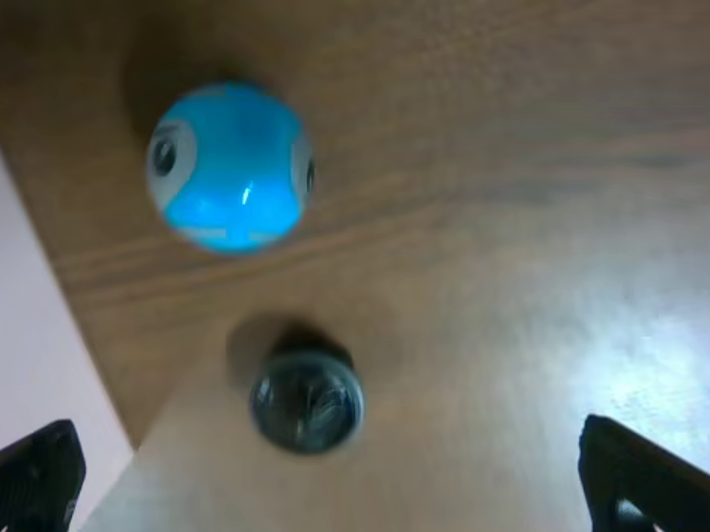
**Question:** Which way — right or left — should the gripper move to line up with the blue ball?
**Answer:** left

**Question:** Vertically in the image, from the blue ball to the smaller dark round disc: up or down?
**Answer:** down

